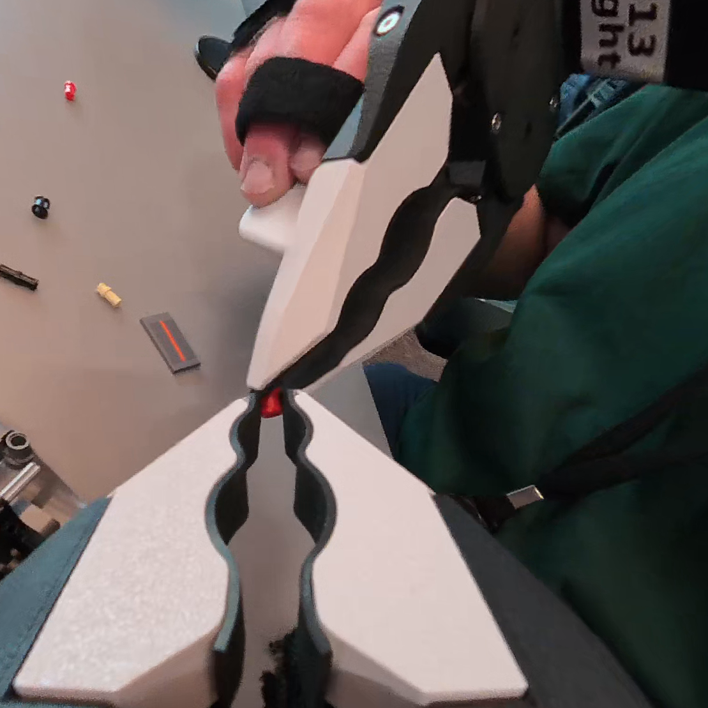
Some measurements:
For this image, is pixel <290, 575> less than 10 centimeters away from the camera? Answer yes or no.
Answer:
no
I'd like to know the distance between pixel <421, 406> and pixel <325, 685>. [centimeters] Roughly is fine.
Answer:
Close to 35 centimeters.
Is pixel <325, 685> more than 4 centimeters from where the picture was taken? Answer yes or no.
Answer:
yes
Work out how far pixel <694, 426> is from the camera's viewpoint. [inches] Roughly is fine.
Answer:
Estimated at 10 inches.
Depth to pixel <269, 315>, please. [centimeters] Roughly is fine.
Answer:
Roughly 15 centimeters from the viewpoint.
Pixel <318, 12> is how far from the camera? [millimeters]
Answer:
About 183 millimeters from the camera.
